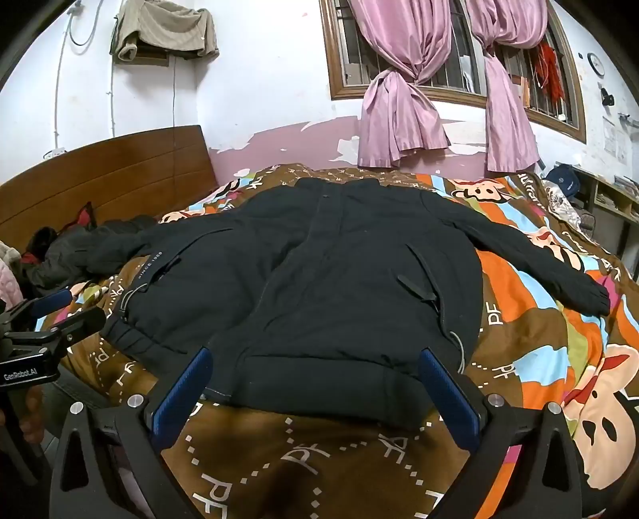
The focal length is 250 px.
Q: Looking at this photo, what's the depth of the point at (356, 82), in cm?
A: Approx. 103.7 cm.
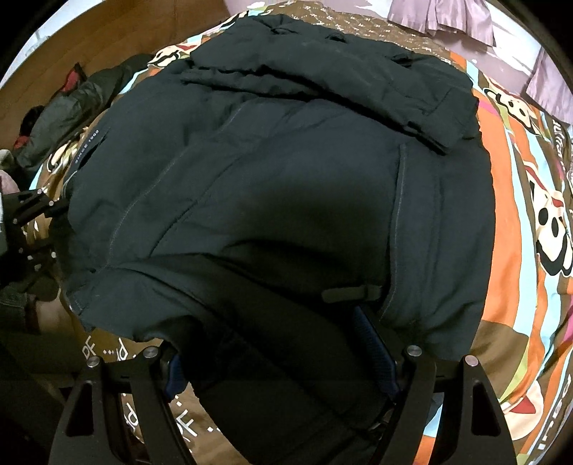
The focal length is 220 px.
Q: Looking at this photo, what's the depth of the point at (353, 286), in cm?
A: Approx. 12.6 cm.
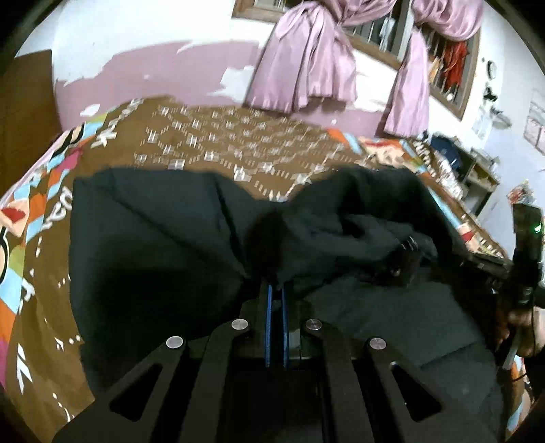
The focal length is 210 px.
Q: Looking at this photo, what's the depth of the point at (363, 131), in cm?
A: Approx. 98.1 cm.
